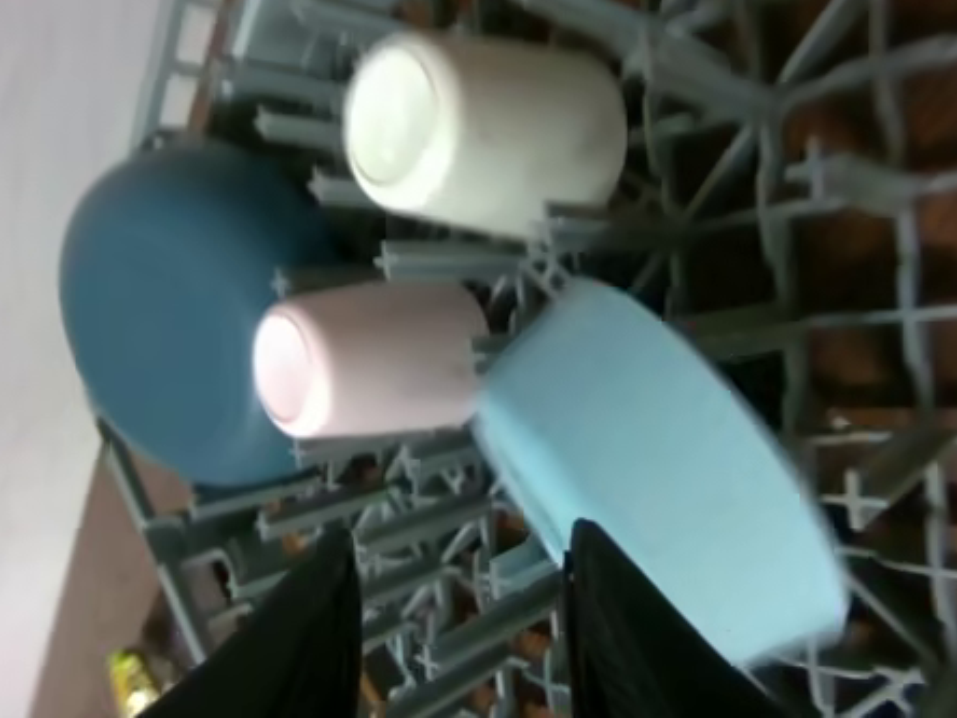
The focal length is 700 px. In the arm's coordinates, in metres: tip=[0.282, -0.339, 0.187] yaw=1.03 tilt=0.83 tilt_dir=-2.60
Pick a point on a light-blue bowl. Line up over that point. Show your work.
Light-blue bowl: at (716, 525)
Spot straight below the gripper: (700, 470)
Offset right in the image ≈ 0.002 m
Offset up in the image ≈ -0.013 m
Image right, in the arm's axes = (cos(yaw), sin(yaw)) = (cos(1.03), sin(1.03)) = (0.515, 0.857)
Image up, in the arm's axes = (-sin(yaw), cos(yaw)) = (-0.857, 0.515)
Move = offset right * image right + offset up * image up = 0.002 * (0.515, 0.857) + (-0.013) * (-0.857, 0.515) = (0.012, -0.005) m
Goal = tip + move = (0.282, -0.339) + (0.012, -0.005) = (0.294, -0.344) m
Distance to move = sqrt(0.012^2 + (-0.005)^2) = 0.013 m
Lined up to begin with (within 0.02 m)? 0.013 < 0.02, so yes
